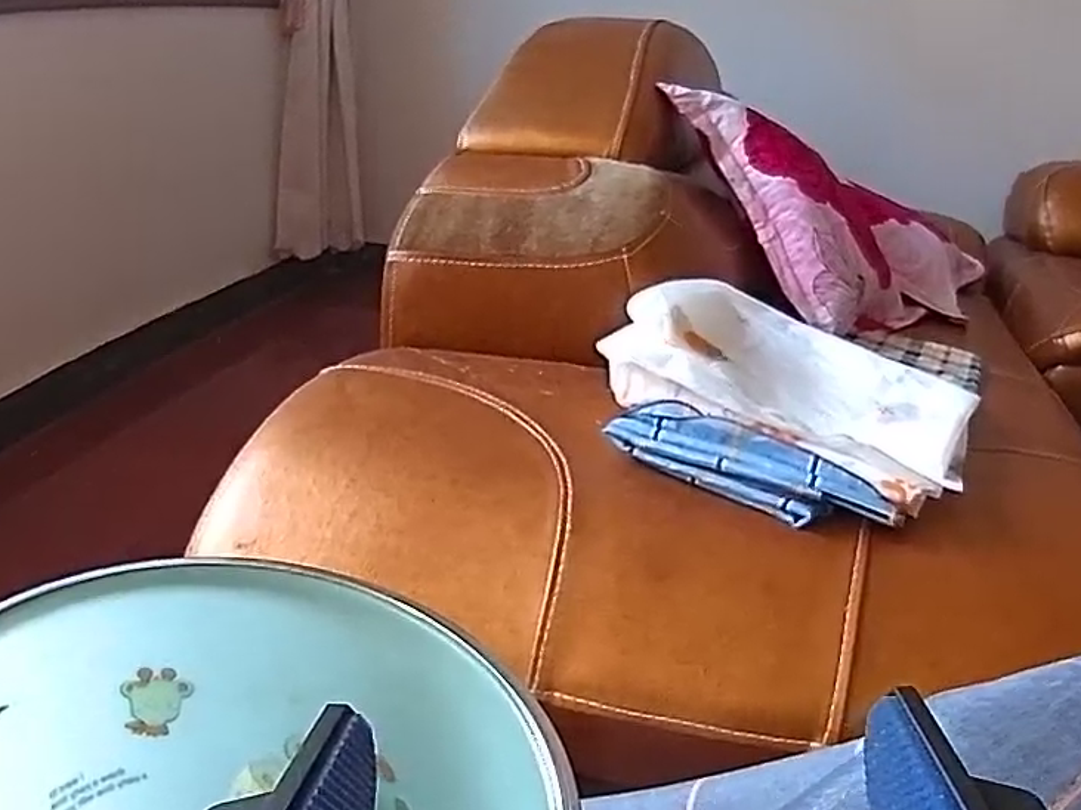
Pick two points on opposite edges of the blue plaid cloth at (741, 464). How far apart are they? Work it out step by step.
True size ≈ 27.4 cm
Edges: (622, 415), (883, 523)
Size in pixels = sqrt((883 - 622)^2 + (523 - 415)^2) = 282 px
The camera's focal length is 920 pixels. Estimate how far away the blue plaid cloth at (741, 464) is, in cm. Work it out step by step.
Depth = focal length * true size / size in pixels = 920 * 27.4 / 282 = 89.4 cm
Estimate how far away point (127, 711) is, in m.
0.306
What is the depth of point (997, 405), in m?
1.194
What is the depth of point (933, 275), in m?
1.686
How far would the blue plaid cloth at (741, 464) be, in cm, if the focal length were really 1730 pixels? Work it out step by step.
Depth = focal length * true size / size in pixels = 1730 * 27.4 / 282 = 168.1 cm
